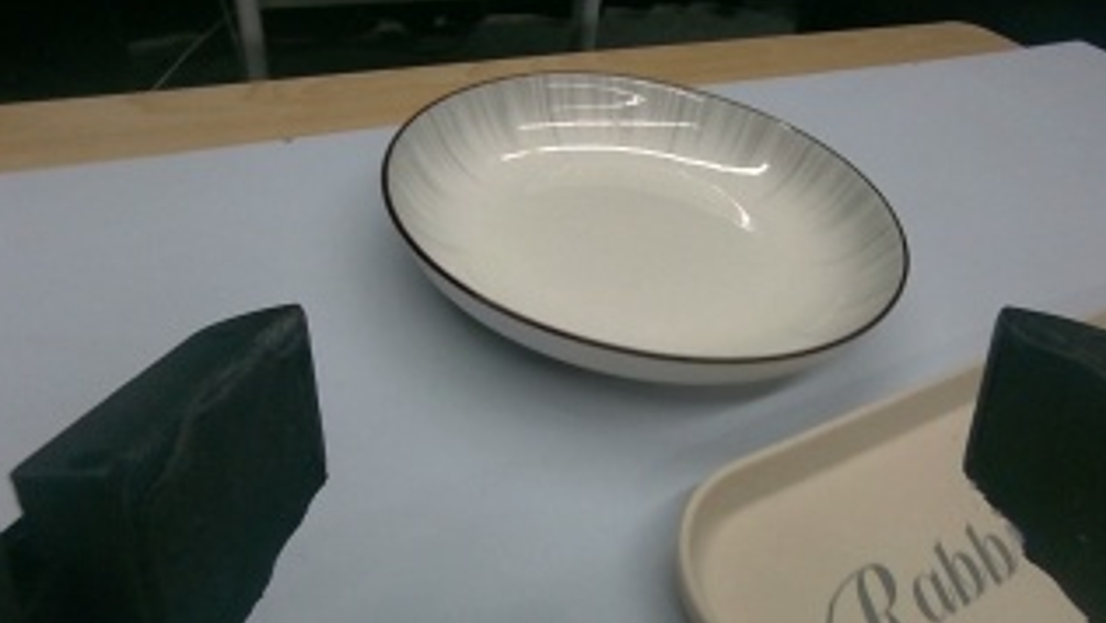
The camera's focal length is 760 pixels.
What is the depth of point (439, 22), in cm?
205.8
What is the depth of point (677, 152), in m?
0.330
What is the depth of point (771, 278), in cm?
29.9
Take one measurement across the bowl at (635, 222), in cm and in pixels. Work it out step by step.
Real size: about 17.5 cm
Edge pixels: (382, 164), (898, 293)
Apparent size = sqrt((898 - 382)^2 + (293 - 164)^2) = 532 px
